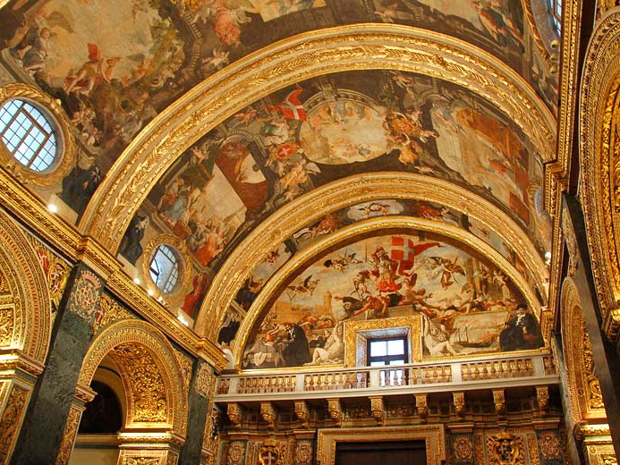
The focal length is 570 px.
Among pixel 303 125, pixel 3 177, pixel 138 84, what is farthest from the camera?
pixel 303 125

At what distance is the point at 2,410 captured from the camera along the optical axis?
30.8 feet

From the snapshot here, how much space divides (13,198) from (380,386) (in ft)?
31.7

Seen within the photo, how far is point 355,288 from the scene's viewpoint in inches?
691

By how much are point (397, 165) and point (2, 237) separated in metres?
10.2

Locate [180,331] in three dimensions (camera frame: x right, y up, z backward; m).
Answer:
(-3.35, -2.56, -14.59)

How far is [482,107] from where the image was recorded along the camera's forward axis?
11.7 metres

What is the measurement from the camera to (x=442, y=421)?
14.5 metres

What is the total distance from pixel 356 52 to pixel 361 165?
4097 mm

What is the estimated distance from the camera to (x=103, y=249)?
1199 centimetres

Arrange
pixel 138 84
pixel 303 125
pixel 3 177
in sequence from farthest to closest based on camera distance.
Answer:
pixel 303 125, pixel 138 84, pixel 3 177

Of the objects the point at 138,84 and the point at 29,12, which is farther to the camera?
the point at 138,84

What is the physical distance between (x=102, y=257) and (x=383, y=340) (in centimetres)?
848

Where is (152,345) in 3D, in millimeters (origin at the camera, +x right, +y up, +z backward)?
(-3780, -2717, -13553)

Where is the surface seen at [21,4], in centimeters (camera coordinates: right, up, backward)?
(-509, 403, -998)

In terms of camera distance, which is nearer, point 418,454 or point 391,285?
point 418,454

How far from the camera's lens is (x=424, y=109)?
1348 centimetres

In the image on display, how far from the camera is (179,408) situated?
14.1 m

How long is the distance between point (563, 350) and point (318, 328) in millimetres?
7234

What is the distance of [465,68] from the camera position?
36.2 feet

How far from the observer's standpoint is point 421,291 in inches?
664

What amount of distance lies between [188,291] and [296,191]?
4268 mm

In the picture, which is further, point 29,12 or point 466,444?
point 466,444
